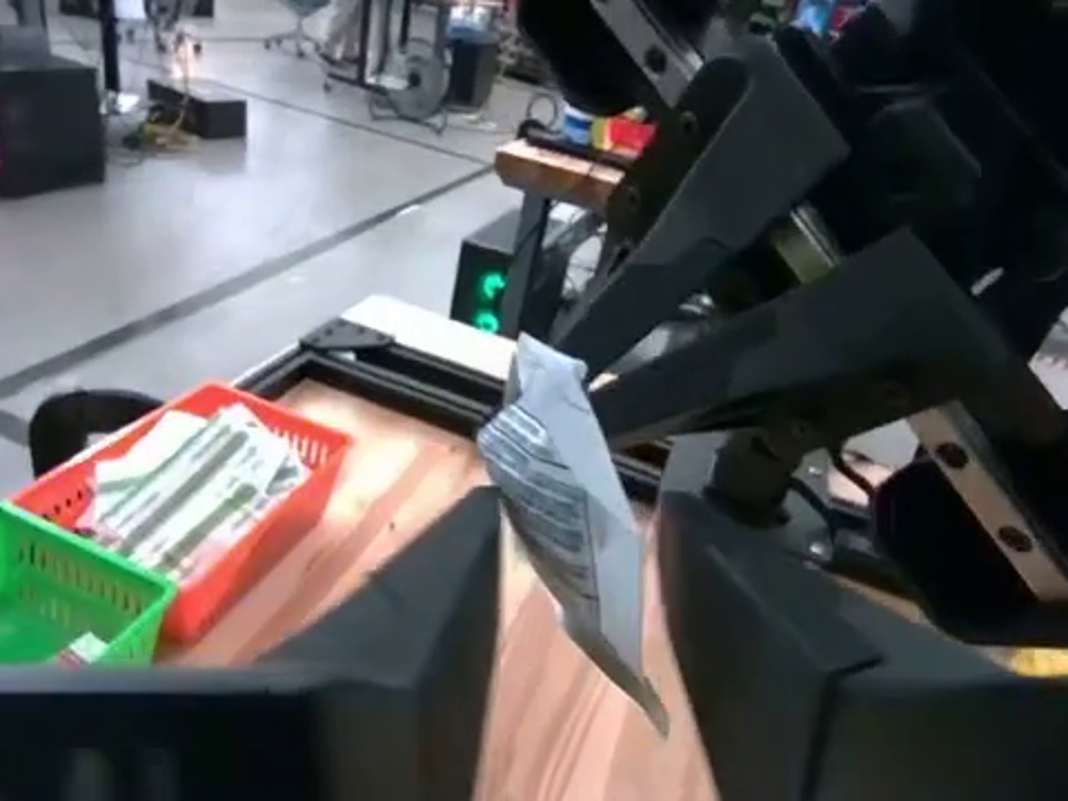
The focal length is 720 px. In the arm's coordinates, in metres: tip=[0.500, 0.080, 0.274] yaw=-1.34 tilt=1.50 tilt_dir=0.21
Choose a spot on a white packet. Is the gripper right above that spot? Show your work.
White packet: pixel (541, 441)
Where the gripper would land: (589, 532)
Gap right in the image ≈ -0.010 m
Gap up in the image ≈ 0.003 m
Image right, in the arm's axes = (cos(yaw), sin(yaw)) = (cos(-1.34), sin(-1.34)) = (0.229, -0.973)
Image up, in the arm's axes = (-sin(yaw), cos(yaw)) = (0.973, 0.229)
Move = gap right × image right + gap up × image up = -0.010 × (0.229, -0.973) + 0.003 × (0.973, 0.229) = (0.001, 0.010) m
Target = tip + move = (0.500, 0.080) + (0.001, 0.010) = (0.501, 0.090) m
Distance to move = √(0.001² + 0.010²) = 0.010 m
Lined up (within 0.02 m)? 0.010 < 0.02, so yes
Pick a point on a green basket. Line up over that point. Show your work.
Green basket: pixel (1, 586)
Where the gripper would land: (589, 532)
Gap right in the image ≈ -0.225 m
Gap up in the image ≈ 0.191 m (as if seen from straight overhead; perspective puts the point's pixel below the landing spot)
Image right, in the arm's axes = (cos(yaw), sin(yaw)) = (cos(-1.34), sin(-1.34)) = (0.229, -0.973)
Image up, in the arm's axes = (-sin(yaw), cos(yaw)) = (0.973, 0.229)
Move = gap right × image right + gap up × image up = -0.225 × (0.229, -0.973) + 0.191 × (0.973, 0.229) = (0.134, 0.263) m
Target = tip + move = (0.500, 0.080) + (0.134, 0.263) = (0.634, 0.343) m
Distance to move = √(0.134² + 0.263²) = 0.295 m
Already lined up (within 0.02 m)? 0.295 ≥ 0.02, so no
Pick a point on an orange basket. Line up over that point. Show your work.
Orange basket: pixel (56, 499)
Where the gripper would land: (589, 532)
Gap right in the image ≈ -0.215 m
Gap up in the image ≈ 0.223 m
Image right, in the arm's axes = (cos(yaw), sin(yaw)) = (cos(-1.34), sin(-1.34)) = (0.229, -0.973)
Image up, in the arm's axes = (-sin(yaw), cos(yaw)) = (0.973, 0.229)
Move = gap right × image right + gap up × image up = -0.215 × (0.229, -0.973) + 0.223 × (0.973, 0.229) = (0.168, 0.260) m
Target = tip + move = (0.500, 0.080) + (0.168, 0.260) = (0.668, 0.340) m
Distance to move = √(0.168² + 0.260²) = 0.310 m
Already lined up (within 0.02 m)? 0.310 ≥ 0.02, so no
